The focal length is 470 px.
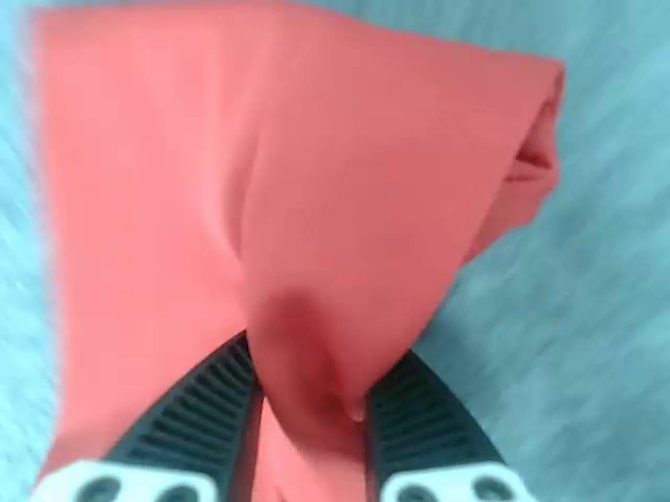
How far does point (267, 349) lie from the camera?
0.385 feet

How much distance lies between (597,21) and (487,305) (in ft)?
0.274

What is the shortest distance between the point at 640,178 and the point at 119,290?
0.159 meters

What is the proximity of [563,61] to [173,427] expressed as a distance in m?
0.130

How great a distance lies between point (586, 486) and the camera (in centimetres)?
16.0

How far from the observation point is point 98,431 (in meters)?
0.165

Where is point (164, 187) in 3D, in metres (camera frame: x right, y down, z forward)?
(-0.054, -0.019, 0.141)

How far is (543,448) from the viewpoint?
158 mm

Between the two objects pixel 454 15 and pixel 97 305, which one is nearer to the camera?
pixel 454 15

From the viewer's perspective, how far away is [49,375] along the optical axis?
0.585 ft

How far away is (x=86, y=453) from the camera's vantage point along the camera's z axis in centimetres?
16.7

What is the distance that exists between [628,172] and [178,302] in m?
0.138

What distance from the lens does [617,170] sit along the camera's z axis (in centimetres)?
13.3

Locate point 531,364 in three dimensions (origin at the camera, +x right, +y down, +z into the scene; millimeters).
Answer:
(60, 36, 152)

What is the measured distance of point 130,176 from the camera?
14.3 cm

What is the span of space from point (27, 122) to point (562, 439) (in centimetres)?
20.4

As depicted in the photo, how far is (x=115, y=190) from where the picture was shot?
144 mm

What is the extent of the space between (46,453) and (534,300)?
194 millimetres

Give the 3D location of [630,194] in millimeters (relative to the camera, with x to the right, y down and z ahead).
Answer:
(81, -16, 134)

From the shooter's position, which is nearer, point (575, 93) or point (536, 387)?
point (575, 93)
